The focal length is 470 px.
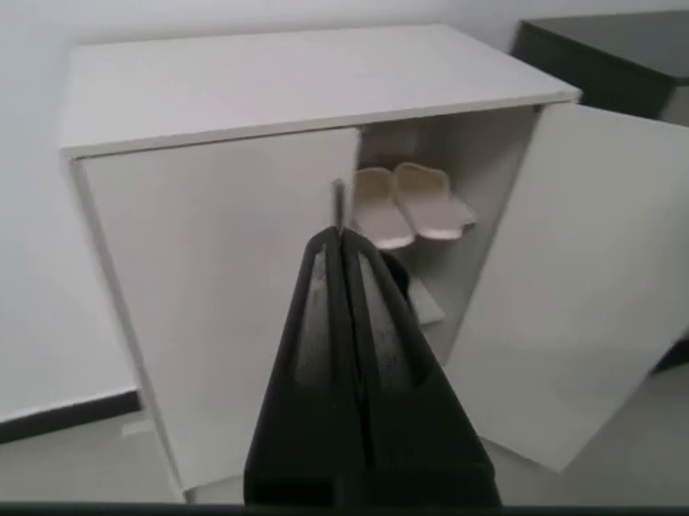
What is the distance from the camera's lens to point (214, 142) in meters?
0.36

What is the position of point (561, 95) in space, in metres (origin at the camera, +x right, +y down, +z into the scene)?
(0.211, -0.159, 0.484)

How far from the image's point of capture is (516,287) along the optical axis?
25.13 inches

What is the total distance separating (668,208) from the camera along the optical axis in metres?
0.52

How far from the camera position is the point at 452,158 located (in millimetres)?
689

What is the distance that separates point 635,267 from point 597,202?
0.301ft

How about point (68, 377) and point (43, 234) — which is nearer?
point (43, 234)

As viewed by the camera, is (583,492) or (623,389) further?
(583,492)

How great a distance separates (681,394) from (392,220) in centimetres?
93.5

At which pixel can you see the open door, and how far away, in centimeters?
(590, 273), 58.8 centimeters

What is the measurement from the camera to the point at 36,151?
56.1 centimetres

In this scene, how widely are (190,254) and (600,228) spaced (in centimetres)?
44.6

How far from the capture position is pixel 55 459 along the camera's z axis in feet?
2.78

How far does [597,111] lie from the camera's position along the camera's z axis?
1.601 ft

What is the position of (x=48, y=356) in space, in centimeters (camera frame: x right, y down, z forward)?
(-51.3, 17.0, 76.9)

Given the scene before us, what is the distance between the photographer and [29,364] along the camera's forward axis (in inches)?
30.19

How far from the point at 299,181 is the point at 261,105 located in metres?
0.07

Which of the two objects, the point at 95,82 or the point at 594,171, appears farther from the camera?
the point at 594,171
